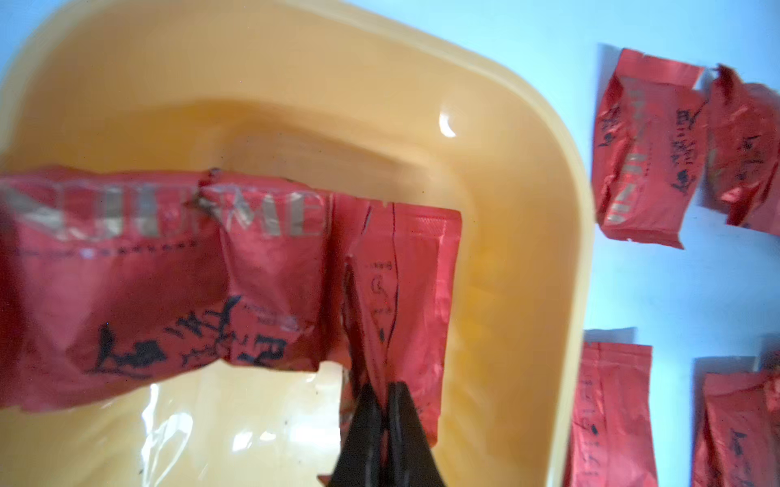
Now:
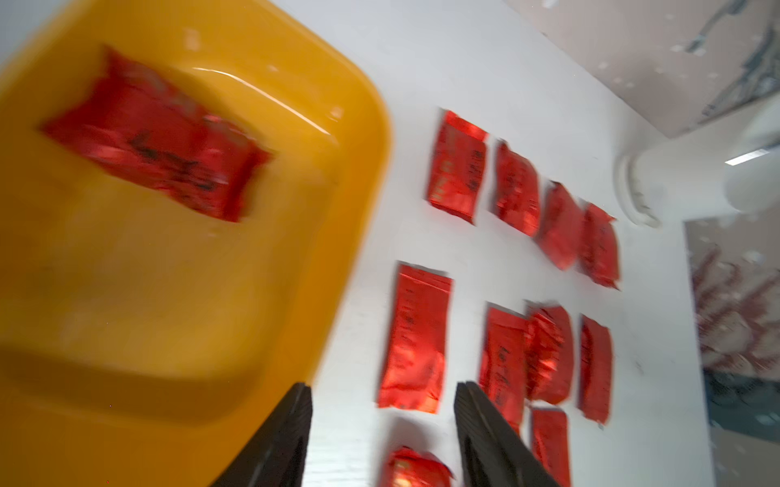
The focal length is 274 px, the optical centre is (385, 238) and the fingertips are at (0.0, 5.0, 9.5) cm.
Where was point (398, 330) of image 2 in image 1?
[578, 450]
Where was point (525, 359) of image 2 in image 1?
[772, 434]
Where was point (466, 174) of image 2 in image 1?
[669, 164]
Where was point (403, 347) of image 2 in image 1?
[589, 473]
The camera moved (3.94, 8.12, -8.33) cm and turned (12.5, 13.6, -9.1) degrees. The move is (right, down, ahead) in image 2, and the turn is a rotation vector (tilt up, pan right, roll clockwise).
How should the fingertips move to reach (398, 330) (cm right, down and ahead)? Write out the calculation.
In image 1: (578, 450)
Lens distortion: small
Without the rotation = (578, 450) rotated by (-12.5, -13.6, 9.1) degrees = (482, 556)
Parallax in y = 556 - 330 = 226 px
Pixels from centre = 556 - 238 = 318 px
Depth = (focal length × move down - pixels from centre × move ahead) / parallax = (274 × 8.12 - 318 × (-8.33)) / 226 = (2224.88 - (-2648.94)) / 226 = 4873.82 / 226 = 21.6 cm
Right of the camera ≈ 1.0 cm
Down from the camera ≈ 6.8 cm
From the fingertips = (right, down, depth) - fingertips = (1.0, 6.8, 21.6) - (0.0, 5.0, 9.5) = (1.0, 1.8, 12.1) cm
Between the fingers? no
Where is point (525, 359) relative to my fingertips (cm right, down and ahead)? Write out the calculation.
In image 1: (772, 434)
Lens distortion: small
Without the rotation = (772, 434) rotated by (-12.5, -13.6, 9.1) degrees = (641, 526)
Parallax in y = 526 - 359 = 167 px
Pixels from centre = 526 - 238 = 288 px
Depth = (focal length × move down - pixels from centre × move ahead) / parallax = (274 × 8.12 - 288 × (-8.33)) / 167 = (2224.88 - (-2399.04)) / 167 = 4623.92 / 167 = 27.7 cm
Right of the camera ≈ 14.2 cm
Down from the camera ≈ 11.5 cm
From the fingertips = (right, down, depth) - fingertips = (14.2, 11.5, 27.7) - (0.0, 5.0, 9.5) = (14.2, 6.5, 18.2) cm
Between the fingers? no
